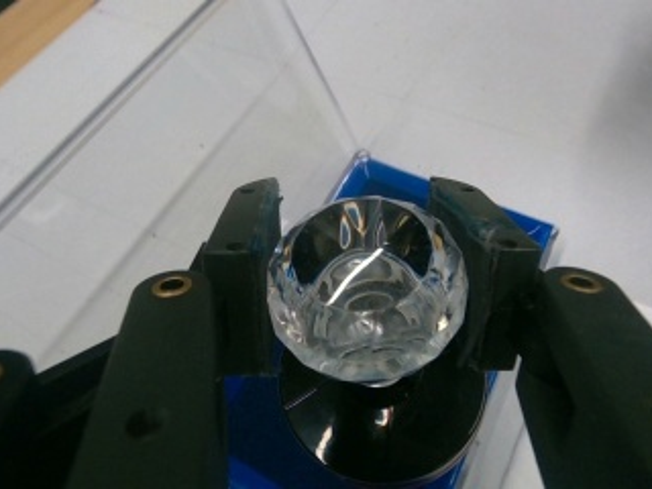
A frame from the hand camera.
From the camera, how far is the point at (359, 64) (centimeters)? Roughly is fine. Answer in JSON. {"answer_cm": 24}
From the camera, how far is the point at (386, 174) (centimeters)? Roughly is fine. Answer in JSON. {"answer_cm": 18}
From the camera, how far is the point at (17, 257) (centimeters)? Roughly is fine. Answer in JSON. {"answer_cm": 20}
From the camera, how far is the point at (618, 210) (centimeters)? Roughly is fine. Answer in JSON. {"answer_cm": 18}
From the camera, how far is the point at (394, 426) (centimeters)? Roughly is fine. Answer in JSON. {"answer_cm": 10}
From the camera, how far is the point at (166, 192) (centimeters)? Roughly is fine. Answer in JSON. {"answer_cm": 21}
